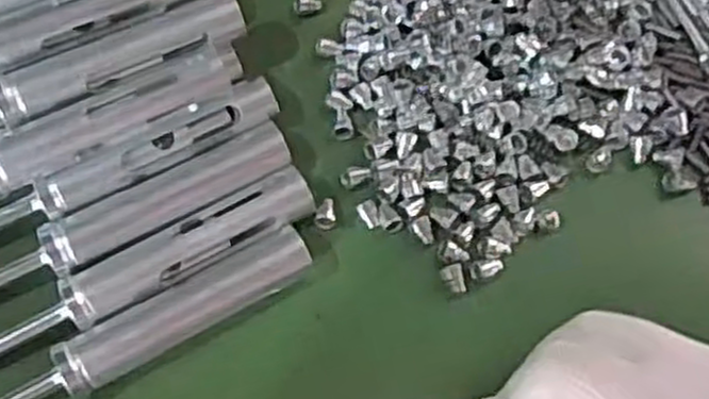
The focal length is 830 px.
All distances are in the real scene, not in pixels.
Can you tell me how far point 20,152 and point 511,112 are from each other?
6.60 inches

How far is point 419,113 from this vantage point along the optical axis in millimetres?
300

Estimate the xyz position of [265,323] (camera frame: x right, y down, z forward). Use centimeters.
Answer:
(-3.0, 4.1, 27.4)

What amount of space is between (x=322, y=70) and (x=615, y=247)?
0.120 m

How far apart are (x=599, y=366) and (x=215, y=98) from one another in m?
0.146

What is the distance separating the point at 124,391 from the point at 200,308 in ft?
0.123

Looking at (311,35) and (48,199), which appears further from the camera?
(311,35)

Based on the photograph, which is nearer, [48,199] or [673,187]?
[48,199]

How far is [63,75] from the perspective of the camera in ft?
0.875

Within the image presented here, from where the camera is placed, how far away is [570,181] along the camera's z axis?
0.299 meters

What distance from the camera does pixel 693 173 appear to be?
0.992ft

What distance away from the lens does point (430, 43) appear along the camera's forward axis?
12.04 inches

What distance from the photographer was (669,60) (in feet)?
1.013

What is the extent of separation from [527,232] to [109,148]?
14.5cm

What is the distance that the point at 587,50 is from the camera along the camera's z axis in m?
0.309

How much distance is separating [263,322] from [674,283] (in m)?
0.139

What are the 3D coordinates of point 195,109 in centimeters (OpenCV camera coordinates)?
(-5.4, -3.1, 27.7)

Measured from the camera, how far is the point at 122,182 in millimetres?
280

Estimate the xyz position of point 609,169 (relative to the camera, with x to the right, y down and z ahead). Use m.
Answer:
(0.088, -0.010, 0.301)

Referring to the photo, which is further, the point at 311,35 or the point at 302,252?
the point at 311,35

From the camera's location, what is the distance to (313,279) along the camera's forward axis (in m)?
0.283
